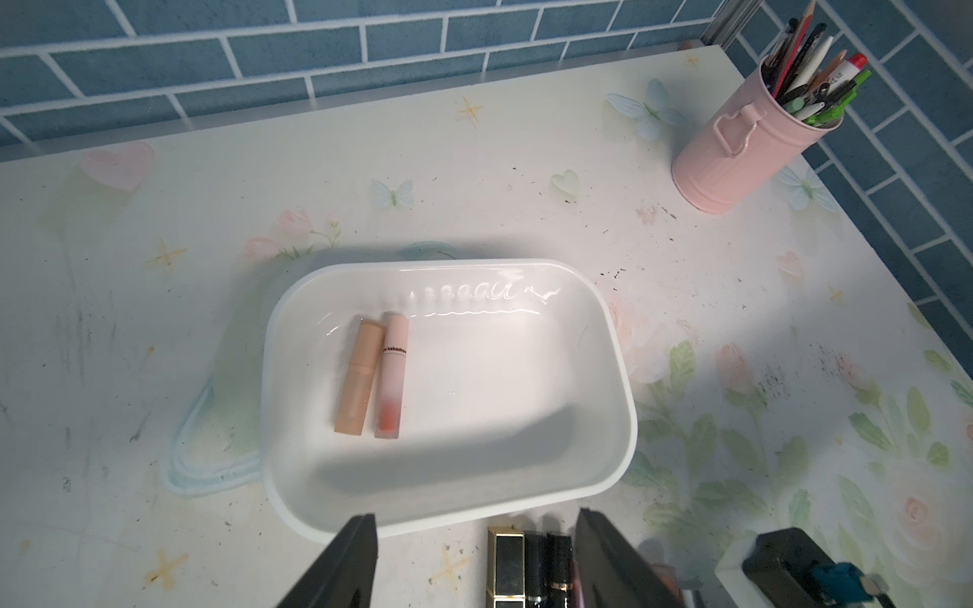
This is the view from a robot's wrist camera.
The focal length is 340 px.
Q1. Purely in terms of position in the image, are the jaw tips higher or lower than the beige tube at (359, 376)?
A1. lower

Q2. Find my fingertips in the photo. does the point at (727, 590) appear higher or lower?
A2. lower

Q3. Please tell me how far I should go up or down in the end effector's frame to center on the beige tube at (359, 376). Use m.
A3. 0.063 m down

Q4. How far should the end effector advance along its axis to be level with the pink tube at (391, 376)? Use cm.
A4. about 16.0 cm

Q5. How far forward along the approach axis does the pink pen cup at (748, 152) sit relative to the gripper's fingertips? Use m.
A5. about 0.322 m

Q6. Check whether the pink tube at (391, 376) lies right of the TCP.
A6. no

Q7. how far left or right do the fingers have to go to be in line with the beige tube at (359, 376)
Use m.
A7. 0.089 m left

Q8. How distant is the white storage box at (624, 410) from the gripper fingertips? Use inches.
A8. about 7.6 in

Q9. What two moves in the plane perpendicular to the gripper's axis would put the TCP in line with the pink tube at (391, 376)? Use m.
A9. 0.066 m left, then 0.066 m down

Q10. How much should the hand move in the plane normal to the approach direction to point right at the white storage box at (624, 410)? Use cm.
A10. 11.0 cm right, then 7.8 cm down

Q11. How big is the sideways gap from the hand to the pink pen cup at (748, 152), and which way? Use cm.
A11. 27.9 cm right

